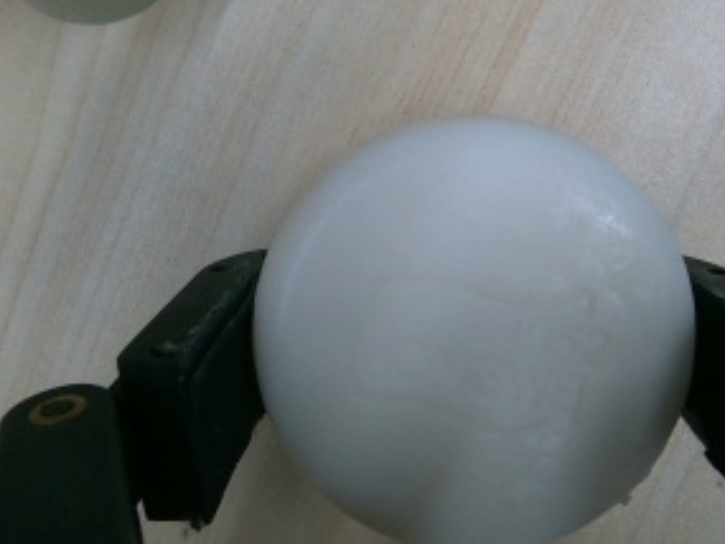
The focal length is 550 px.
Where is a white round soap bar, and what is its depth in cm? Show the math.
Pixel: (474, 303)
Edges: (255, 335), (693, 335)
Apparent span = 693 − 255 = 438 px
True span ≈ 6.1 cm
Depth = focal length × true span / apparent span = 550 × 6.1 / 438 = 7.7 cm
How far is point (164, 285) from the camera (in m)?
0.111
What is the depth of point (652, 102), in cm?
10.9
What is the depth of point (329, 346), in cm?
7.3
